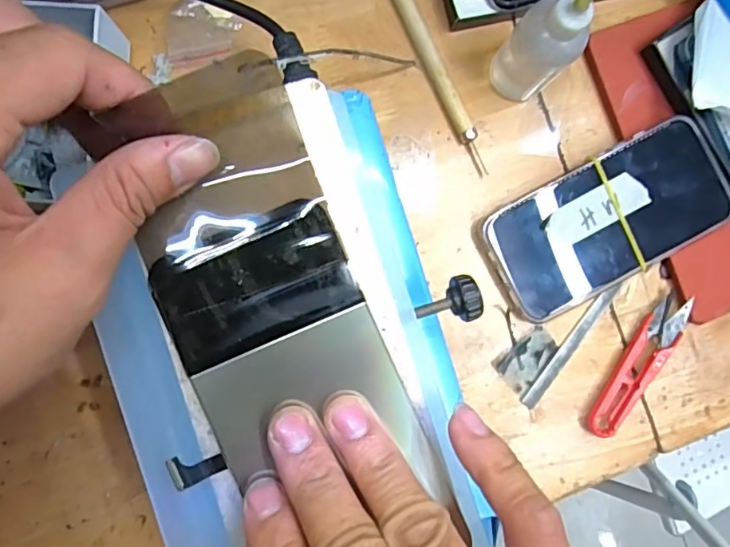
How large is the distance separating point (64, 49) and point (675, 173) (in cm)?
32.7

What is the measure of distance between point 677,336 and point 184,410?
0.976ft

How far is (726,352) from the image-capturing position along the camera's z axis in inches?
13.97

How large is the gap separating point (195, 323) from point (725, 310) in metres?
0.332

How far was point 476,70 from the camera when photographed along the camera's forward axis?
1.110 ft

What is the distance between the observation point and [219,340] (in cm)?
18.9

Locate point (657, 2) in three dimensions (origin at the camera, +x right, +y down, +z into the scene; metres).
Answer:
(0.186, -0.172, 0.342)

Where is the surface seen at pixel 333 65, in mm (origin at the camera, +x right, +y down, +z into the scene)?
(-19, -126, 326)

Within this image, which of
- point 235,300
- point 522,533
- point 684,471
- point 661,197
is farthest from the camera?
point 684,471

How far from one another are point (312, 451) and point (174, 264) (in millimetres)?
79

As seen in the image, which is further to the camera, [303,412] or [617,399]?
[617,399]

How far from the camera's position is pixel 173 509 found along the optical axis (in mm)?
191

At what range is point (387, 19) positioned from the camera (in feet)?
1.078

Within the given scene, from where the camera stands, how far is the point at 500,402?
1.120ft

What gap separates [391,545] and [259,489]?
1.91 inches

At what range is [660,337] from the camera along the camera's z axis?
0.343 metres

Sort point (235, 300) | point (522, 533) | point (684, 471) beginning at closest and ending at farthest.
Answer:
point (522, 533)
point (235, 300)
point (684, 471)

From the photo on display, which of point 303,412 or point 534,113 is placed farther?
point 534,113

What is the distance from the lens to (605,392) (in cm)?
34.4

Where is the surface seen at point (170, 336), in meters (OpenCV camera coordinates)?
(-0.067, 0.022, 0.189)

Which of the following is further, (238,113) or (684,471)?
(684,471)

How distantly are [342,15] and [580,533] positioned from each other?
108.4cm

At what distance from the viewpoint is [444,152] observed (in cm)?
33.7
